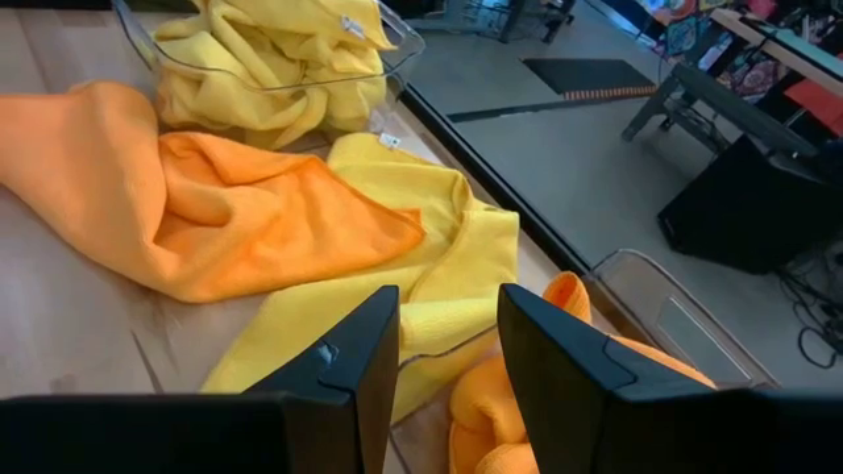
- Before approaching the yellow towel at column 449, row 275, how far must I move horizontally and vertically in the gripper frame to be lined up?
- 1.4 cm to the right / 10.1 cm down
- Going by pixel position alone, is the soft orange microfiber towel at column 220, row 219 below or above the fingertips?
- above
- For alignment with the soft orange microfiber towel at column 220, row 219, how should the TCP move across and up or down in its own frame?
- 14.9 cm to the left / 4.0 cm down
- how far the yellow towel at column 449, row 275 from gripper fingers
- ~24.5 cm
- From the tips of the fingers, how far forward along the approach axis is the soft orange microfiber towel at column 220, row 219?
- ~18.7 cm
